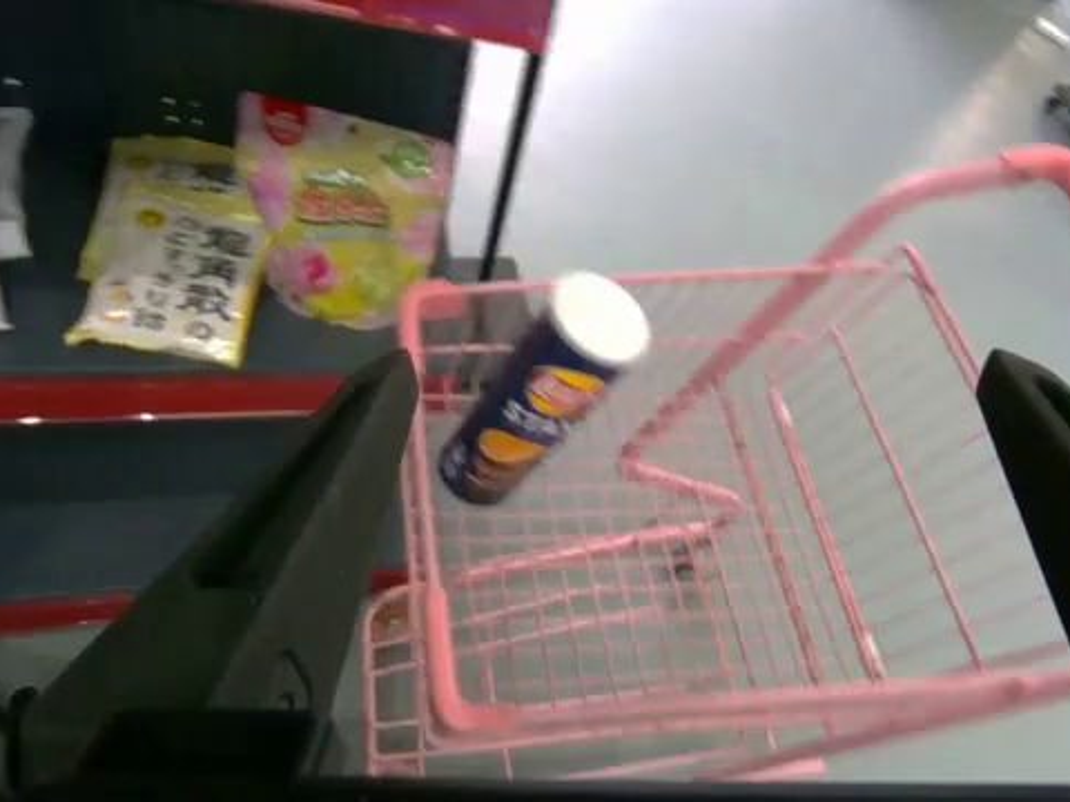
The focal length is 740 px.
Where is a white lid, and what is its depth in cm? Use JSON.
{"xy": [598, 315], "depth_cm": 44.5}
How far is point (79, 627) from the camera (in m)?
0.929
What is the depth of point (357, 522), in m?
0.095
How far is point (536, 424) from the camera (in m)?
0.479
